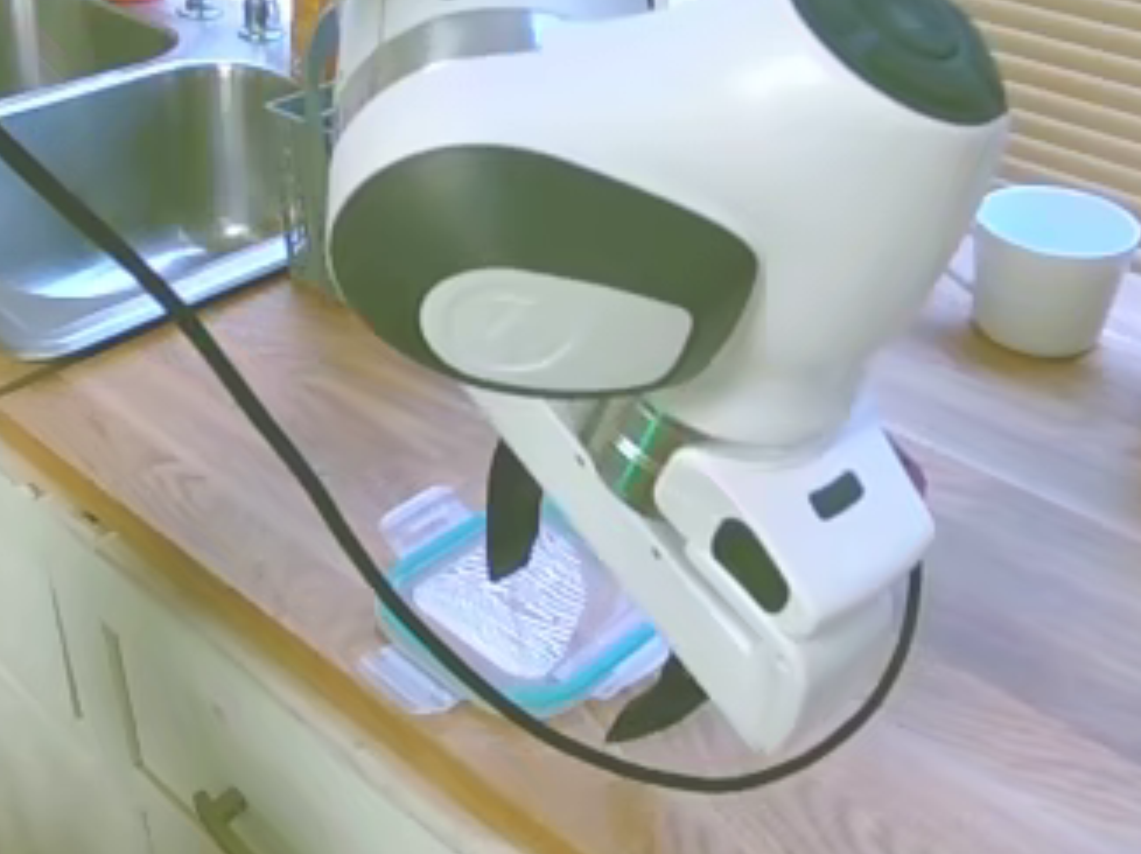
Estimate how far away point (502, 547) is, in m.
0.58
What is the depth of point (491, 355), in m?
0.35
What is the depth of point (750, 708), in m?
0.46
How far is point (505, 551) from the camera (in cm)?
58.2
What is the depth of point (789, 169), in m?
0.34
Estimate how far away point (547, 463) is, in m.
0.52
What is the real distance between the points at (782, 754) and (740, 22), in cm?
25.4
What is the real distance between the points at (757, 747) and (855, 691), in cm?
3.9
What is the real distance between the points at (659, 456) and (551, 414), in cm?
9.2
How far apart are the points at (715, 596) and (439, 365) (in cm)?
16.2
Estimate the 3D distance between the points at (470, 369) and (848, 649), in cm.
16.8
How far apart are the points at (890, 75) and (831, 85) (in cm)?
1.4
